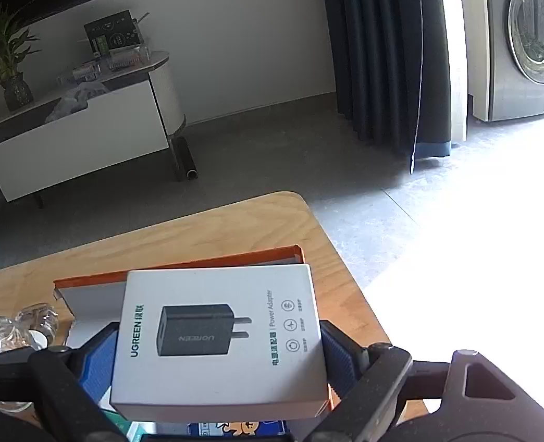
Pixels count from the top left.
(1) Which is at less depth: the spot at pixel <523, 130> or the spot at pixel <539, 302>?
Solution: The spot at pixel <539, 302>.
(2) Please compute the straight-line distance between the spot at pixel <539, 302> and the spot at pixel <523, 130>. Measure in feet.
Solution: 3.1 feet.
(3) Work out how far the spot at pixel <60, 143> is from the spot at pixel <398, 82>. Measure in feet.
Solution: 3.5 feet.
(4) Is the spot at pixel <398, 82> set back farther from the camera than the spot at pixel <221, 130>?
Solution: No.
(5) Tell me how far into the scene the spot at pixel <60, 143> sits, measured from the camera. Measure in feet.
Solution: 3.4 feet.
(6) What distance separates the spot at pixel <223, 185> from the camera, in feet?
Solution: 4.2 feet.
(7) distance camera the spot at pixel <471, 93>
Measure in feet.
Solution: 4.6 feet.
